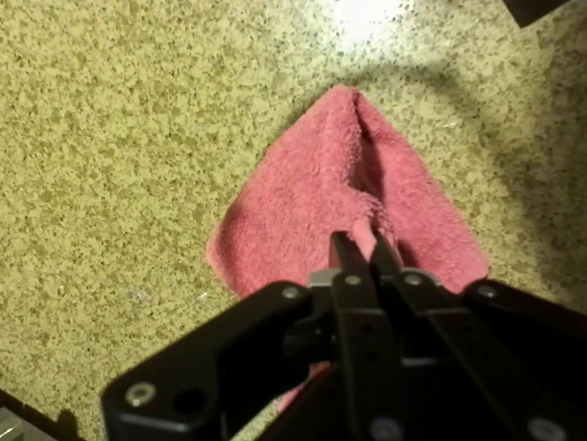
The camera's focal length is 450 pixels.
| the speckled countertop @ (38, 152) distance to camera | 14.0in |
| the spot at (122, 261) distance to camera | 13.9in |
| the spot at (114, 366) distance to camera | 14.6in |
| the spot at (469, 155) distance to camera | 10.8in |
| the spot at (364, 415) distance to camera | 2.8in |
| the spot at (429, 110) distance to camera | 10.9in |
